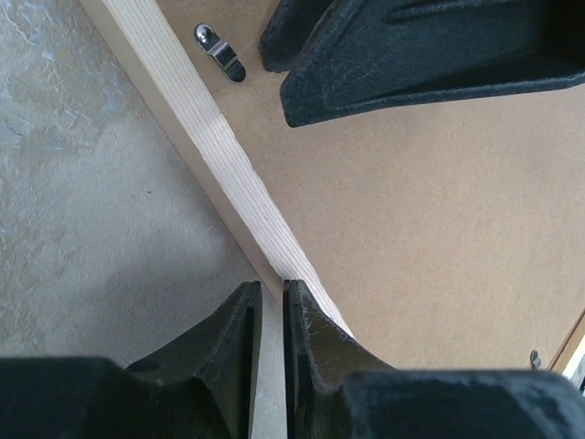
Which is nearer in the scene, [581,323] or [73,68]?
[73,68]

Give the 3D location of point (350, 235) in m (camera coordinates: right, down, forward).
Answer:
(0.027, 0.007, 0.180)

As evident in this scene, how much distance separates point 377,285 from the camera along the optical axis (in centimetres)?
19.2

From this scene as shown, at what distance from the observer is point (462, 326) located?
233mm

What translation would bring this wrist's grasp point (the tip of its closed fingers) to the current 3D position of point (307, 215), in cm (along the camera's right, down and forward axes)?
(1.4, -2.8, 1.9)

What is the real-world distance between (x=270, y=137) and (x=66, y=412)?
0.133m

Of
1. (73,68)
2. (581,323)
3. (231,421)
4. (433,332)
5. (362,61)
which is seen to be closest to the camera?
(231,421)

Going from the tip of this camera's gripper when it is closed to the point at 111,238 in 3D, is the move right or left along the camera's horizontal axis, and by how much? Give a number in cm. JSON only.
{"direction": "left", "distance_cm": 5.4}

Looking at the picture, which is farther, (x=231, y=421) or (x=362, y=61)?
(x=362, y=61)

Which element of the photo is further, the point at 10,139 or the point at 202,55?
the point at 202,55

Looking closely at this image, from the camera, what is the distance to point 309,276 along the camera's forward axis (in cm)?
15.5

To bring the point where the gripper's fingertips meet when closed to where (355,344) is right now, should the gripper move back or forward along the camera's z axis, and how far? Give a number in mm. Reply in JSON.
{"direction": "back", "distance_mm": 63}

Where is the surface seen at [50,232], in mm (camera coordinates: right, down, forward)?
(-76, 4, 123)

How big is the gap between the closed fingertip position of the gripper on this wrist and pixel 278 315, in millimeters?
28

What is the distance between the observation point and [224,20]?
14.0 centimetres

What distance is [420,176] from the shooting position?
202 millimetres

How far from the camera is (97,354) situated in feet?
0.437

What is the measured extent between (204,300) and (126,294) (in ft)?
0.095

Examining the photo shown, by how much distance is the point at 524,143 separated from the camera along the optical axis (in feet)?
0.828

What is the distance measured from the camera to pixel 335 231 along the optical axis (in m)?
0.176

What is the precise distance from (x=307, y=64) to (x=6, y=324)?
0.386 feet

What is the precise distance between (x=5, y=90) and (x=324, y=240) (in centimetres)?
12.3

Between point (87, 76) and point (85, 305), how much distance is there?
2.94 inches

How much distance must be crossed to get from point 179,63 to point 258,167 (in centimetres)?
4.7

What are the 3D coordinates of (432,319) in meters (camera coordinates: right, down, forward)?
(0.078, 0.056, 0.218)

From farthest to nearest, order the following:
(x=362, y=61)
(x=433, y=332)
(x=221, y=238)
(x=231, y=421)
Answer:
(x=433, y=332), (x=221, y=238), (x=362, y=61), (x=231, y=421)

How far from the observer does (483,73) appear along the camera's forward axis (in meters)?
0.106
